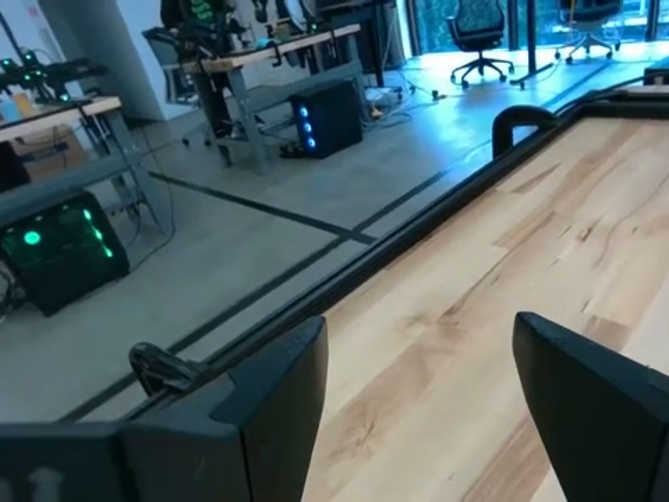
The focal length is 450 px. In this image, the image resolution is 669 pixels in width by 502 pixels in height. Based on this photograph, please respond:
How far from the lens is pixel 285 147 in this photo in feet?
12.146

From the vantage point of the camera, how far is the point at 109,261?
8.197 feet

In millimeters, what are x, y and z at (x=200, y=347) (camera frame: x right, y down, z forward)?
(-525, 383, 1833)

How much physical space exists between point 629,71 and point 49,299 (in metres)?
4.460

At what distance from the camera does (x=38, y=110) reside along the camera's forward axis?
2668mm

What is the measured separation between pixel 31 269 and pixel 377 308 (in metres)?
2.409

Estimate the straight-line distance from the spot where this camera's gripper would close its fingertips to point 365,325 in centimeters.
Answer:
28.1

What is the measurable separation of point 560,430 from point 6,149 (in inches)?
125.46

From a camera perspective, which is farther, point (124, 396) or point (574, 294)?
point (124, 396)

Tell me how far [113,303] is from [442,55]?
4.716 m

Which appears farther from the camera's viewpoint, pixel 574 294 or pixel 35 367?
pixel 35 367

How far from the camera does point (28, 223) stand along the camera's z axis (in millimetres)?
2248

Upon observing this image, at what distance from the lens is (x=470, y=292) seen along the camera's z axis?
0.390 meters

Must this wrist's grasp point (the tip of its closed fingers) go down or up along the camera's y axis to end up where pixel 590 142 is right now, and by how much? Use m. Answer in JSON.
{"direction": "up", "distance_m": 0.175}

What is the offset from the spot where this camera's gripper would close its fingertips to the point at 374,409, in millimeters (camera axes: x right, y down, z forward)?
(7, 88, 199)

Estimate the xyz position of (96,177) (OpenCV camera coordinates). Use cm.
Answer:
(-123.5, -38.3, 248.2)

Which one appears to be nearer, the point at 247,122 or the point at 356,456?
the point at 356,456

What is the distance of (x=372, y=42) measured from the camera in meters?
4.139

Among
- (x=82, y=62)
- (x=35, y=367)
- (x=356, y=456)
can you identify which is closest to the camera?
(x=356, y=456)

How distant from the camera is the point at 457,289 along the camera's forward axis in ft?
1.308

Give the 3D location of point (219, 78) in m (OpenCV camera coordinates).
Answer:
(-0.863, -1.308, 3.529)

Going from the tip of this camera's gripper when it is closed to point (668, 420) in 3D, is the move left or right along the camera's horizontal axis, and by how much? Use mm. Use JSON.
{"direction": "right", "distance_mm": 23}

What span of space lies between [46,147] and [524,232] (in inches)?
117.41

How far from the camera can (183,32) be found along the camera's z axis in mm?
3498

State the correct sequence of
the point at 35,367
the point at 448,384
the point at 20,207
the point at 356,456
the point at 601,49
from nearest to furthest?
1. the point at 356,456
2. the point at 448,384
3. the point at 35,367
4. the point at 20,207
5. the point at 601,49

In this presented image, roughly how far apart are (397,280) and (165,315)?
188.5 cm

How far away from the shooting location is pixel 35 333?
2276 millimetres
